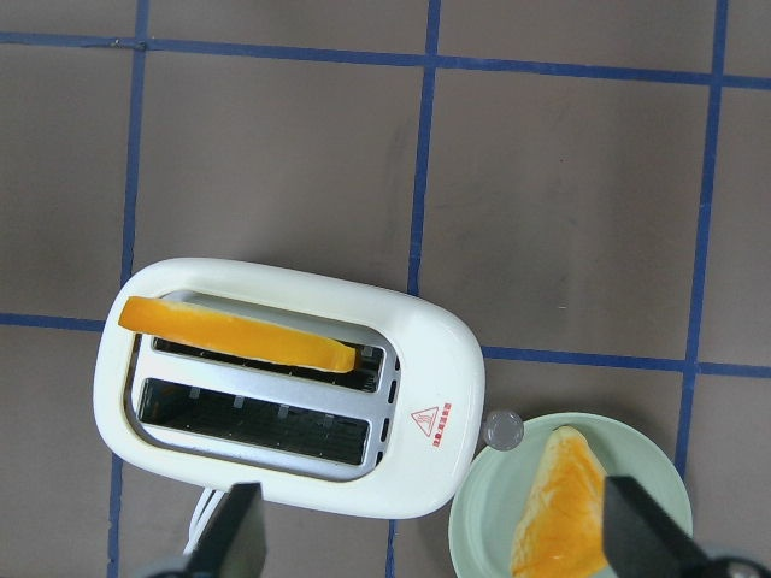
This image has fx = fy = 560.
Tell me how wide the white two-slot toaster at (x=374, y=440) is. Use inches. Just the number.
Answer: 5.0
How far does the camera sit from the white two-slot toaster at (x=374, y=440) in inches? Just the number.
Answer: 12.3
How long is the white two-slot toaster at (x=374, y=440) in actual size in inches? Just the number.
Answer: 8.6
